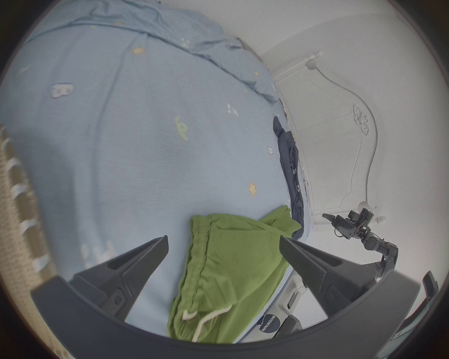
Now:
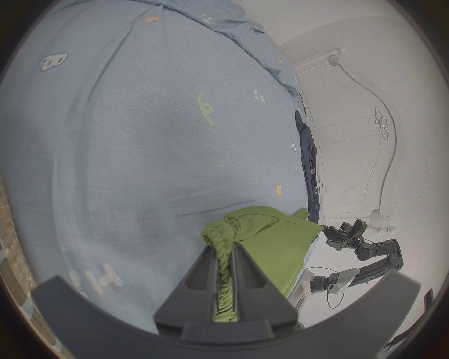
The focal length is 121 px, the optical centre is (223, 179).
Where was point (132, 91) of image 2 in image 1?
[126, 119]
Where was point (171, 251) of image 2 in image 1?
[158, 234]
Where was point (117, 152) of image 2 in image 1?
[118, 164]
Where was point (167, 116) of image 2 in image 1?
[152, 136]
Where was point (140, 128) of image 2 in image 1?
[133, 147]
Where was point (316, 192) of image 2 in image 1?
[298, 190]
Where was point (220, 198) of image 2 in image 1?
[195, 195]
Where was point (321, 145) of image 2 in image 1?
[304, 146]
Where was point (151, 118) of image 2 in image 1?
[141, 139]
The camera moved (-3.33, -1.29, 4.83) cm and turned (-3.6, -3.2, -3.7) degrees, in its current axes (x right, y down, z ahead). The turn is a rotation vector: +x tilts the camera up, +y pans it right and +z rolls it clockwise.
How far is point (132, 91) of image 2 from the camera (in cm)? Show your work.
In image 1: (126, 119)
Lens distortion: too large to triangulate
Depth ~ 9.2 cm
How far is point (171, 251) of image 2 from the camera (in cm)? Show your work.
In image 1: (158, 234)
Lens distortion: too large to triangulate
Depth ~ 10.7 cm
